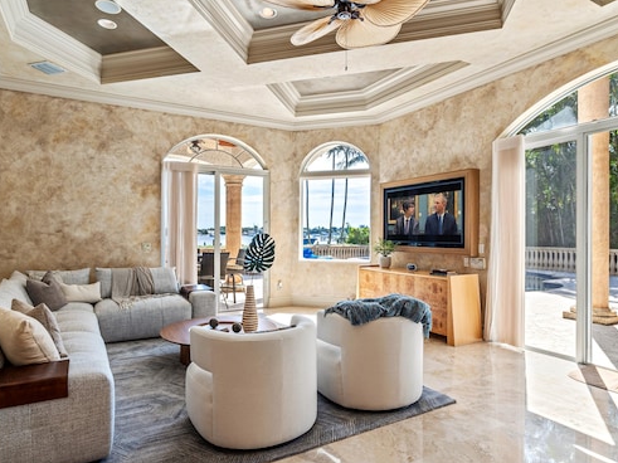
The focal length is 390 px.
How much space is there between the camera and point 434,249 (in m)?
5.34

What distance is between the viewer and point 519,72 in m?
4.51

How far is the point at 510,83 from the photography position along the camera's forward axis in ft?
15.1

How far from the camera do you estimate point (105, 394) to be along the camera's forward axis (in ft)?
7.15

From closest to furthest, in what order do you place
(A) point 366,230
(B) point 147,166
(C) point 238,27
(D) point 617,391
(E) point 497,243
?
(D) point 617,391
(C) point 238,27
(E) point 497,243
(B) point 147,166
(A) point 366,230

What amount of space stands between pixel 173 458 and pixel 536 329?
4078 mm

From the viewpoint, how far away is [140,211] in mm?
5605

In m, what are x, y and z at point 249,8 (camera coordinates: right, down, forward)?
(-0.56, -2.09, 3.69)

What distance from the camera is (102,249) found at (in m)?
5.32

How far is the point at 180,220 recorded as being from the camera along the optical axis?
238 inches

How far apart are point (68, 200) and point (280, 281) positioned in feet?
11.3

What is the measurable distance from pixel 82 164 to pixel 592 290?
20.3 ft

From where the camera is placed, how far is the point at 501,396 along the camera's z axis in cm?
319

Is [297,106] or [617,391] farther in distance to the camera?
[297,106]

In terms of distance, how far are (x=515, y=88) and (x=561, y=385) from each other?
10.3 feet

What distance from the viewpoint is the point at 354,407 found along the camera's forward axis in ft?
9.33

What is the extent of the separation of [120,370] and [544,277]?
453 centimetres

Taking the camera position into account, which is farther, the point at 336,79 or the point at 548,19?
the point at 336,79

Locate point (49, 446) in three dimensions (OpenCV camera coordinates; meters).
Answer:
(-1.39, 1.15, 2.01)

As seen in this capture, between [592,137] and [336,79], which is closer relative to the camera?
[592,137]

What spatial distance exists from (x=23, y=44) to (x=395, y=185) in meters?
4.81

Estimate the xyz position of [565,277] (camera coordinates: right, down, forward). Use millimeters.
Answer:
(2671, 484, 4191)

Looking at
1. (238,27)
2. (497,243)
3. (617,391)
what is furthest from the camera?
(497,243)
